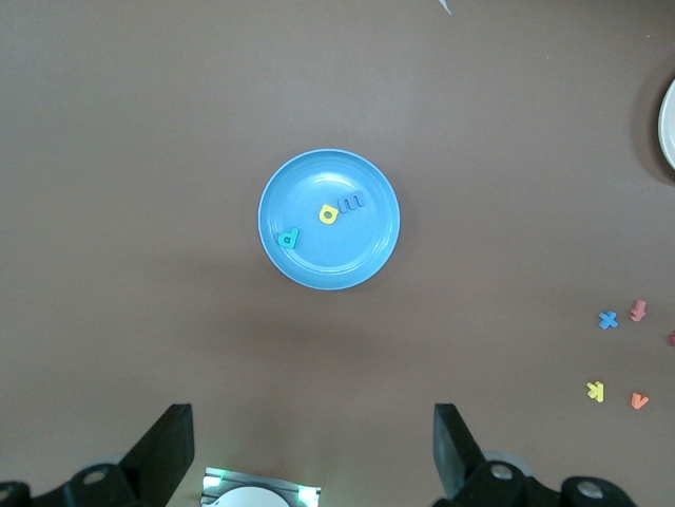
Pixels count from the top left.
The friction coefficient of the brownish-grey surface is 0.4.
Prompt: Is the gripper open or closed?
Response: The gripper is open, with its two dark fingers spread well apart.

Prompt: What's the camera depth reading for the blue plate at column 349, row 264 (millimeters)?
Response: 598

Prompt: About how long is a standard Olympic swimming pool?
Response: 50 metres

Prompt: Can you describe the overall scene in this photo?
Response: The photo looks down on a plain brownish-grey surface with a round blue dish holding a few small letter-shaped pieces. More small colourful pieces are scattered on the right, and part of a white round object shows at the right edge. Dark gripper parts are visible along the bottom.

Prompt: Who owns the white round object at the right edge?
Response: I can't tell from the photo who owns it.

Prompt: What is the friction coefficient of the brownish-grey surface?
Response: It is 0.4.

